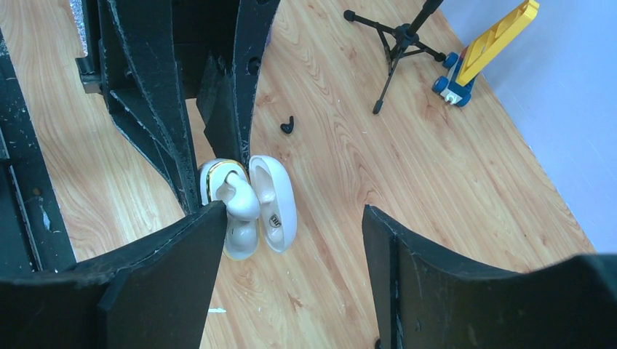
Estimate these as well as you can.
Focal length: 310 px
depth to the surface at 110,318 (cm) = 6.1
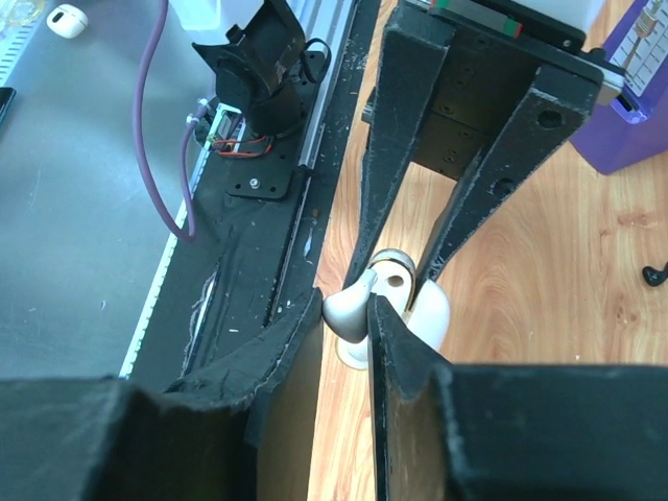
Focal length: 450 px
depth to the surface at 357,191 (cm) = 46.1
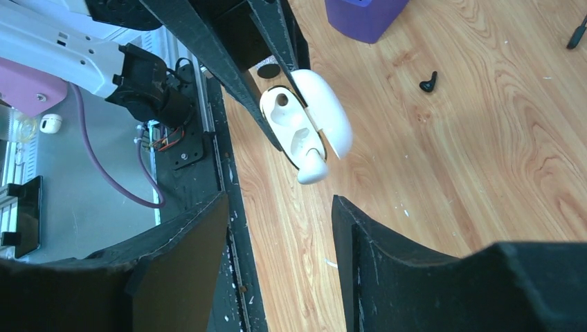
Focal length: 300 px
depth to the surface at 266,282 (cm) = 39.7
